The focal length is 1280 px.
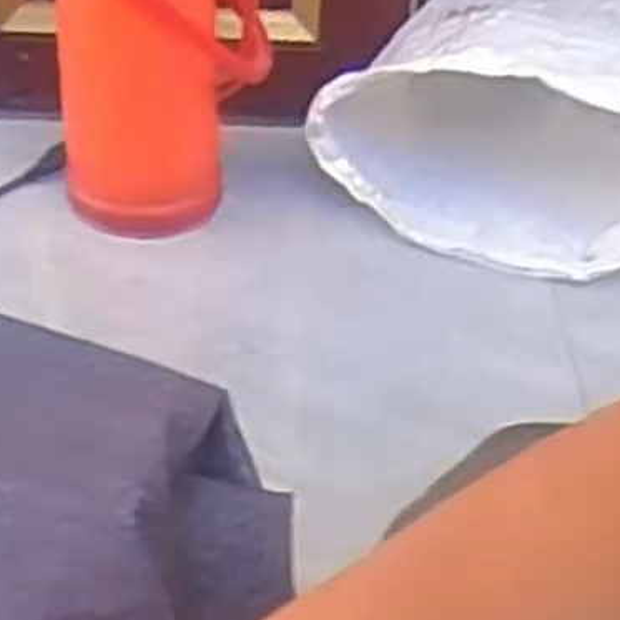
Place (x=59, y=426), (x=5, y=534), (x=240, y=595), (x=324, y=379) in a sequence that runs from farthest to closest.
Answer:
(x=324, y=379), (x=240, y=595), (x=59, y=426), (x=5, y=534)

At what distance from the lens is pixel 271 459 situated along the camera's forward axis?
1.116 metres

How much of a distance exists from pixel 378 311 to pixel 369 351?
0.165 feet

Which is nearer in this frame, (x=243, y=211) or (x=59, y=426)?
(x=59, y=426)

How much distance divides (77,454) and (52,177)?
2.923ft

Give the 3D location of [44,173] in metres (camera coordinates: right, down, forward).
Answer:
(-0.290, -0.148, 1.408)

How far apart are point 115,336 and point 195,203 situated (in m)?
0.211

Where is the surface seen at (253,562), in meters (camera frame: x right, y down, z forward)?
(-0.029, 0.129, 0.647)

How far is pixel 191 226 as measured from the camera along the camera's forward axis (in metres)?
1.350

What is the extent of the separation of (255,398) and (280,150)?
46.3 cm

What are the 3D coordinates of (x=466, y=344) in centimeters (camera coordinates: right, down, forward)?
(15.2, 3.4, 124.1)

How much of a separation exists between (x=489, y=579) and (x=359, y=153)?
1.161 meters

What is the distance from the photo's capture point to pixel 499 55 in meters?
1.250

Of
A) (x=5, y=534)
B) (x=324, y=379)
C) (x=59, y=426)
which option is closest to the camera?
(x=5, y=534)

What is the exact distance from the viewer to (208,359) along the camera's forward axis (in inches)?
46.43

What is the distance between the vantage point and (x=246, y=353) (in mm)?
1193

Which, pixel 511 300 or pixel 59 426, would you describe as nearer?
pixel 59 426

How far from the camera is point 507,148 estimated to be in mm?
1540

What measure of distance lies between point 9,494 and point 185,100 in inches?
32.63

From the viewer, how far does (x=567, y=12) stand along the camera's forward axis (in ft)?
4.486

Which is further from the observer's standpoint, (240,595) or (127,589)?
(240,595)

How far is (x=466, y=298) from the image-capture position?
4.204ft

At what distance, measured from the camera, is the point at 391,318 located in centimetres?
125.1
